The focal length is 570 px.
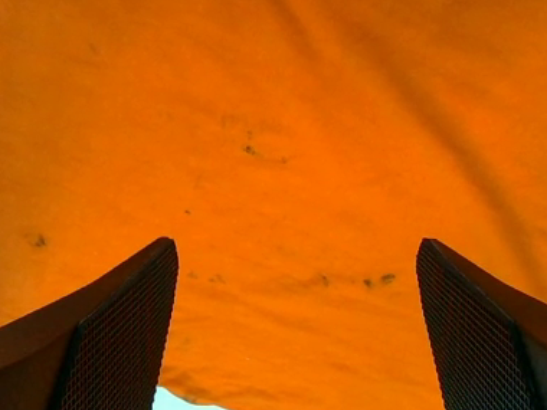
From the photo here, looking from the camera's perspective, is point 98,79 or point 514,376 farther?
point 98,79

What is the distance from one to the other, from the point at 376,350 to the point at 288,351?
0.048m

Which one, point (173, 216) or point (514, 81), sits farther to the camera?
point (173, 216)

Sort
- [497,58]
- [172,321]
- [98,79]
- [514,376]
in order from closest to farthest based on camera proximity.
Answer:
[514,376]
[497,58]
[98,79]
[172,321]

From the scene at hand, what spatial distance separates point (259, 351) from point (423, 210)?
131 millimetres

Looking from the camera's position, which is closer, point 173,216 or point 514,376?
point 514,376

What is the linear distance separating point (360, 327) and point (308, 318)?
2.7 cm

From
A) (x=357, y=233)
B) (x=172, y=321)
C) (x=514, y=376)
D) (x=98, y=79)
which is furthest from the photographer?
(x=172, y=321)

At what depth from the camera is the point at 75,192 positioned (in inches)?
10.24

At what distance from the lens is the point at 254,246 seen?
26.8 cm

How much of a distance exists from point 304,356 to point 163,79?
0.174m

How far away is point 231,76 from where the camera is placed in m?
0.214

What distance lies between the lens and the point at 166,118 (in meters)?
0.230

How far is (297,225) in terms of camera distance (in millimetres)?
256

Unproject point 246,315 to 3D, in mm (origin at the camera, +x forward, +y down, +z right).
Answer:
(299, 58, -13)

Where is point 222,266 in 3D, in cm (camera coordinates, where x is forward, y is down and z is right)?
(27.9, 3.0, -2.4)

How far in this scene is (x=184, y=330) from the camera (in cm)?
31.3

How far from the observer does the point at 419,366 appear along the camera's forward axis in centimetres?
30.9

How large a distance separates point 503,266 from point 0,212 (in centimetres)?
23.6

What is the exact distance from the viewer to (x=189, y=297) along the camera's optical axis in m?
0.295

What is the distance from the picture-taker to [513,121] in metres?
0.210

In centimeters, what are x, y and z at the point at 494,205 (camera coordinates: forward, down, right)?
(23.5, 0.0, 9.4)

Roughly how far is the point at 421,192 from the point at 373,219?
25 millimetres
